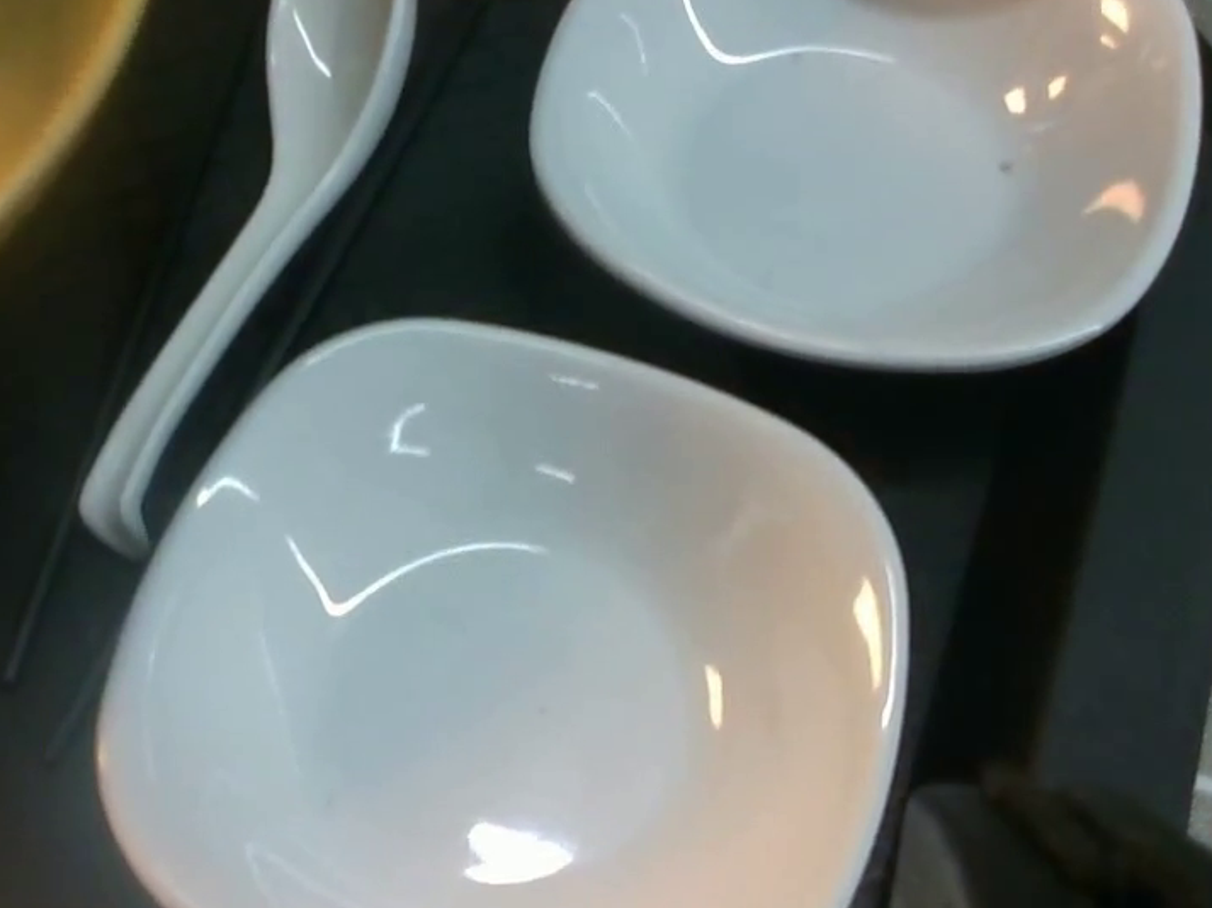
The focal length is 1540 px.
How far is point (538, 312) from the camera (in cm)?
34.1
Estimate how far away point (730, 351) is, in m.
0.335
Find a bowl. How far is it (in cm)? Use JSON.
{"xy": [507, 694], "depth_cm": 29.4}
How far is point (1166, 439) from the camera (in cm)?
29.4
